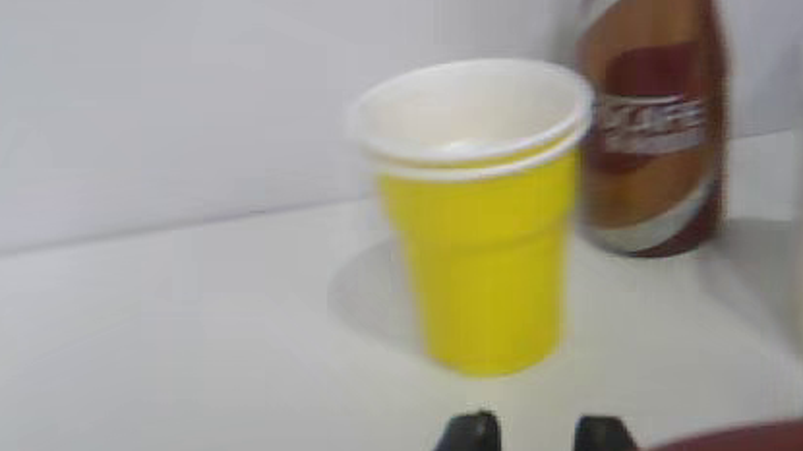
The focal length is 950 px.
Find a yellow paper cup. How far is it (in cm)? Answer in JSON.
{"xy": [476, 188], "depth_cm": 26.2}
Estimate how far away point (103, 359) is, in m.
0.33
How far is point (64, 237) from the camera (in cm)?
40.4
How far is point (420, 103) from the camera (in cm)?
31.0
